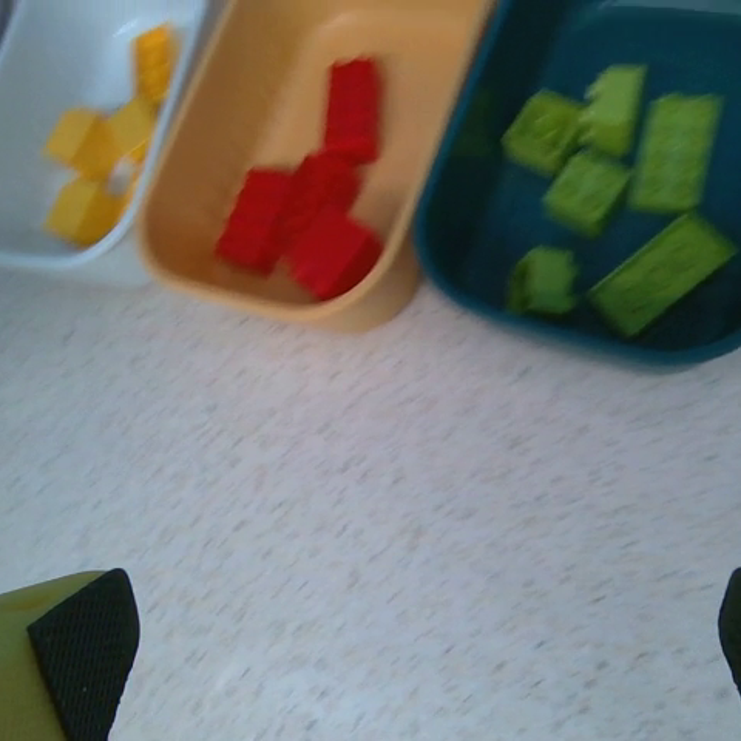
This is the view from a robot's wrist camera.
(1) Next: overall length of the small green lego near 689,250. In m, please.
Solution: Approximately 0.068 metres.
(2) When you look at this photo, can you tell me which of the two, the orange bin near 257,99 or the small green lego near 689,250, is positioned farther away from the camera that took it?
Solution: The orange bin.
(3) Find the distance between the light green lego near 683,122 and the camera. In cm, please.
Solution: Approximately 31.2 centimetres.
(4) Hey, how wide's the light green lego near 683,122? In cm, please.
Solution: Approximately 3.4 centimetres.
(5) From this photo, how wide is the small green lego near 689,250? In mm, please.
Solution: Approximately 31 millimetres.
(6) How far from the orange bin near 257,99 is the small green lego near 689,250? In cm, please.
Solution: Approximately 28.2 centimetres.
